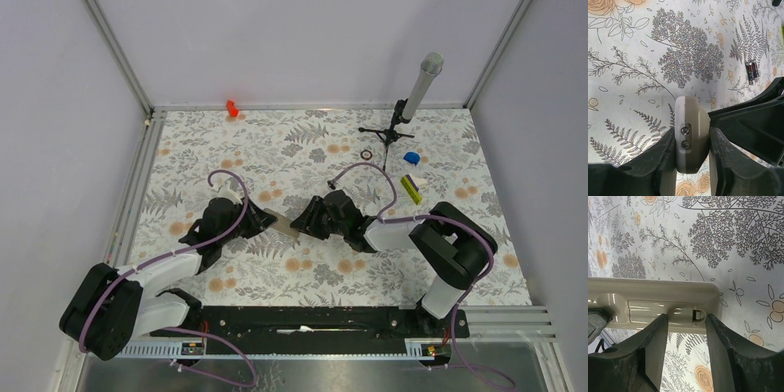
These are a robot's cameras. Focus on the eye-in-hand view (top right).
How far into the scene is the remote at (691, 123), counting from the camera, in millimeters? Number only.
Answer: 113
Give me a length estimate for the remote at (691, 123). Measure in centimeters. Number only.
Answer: 4.6
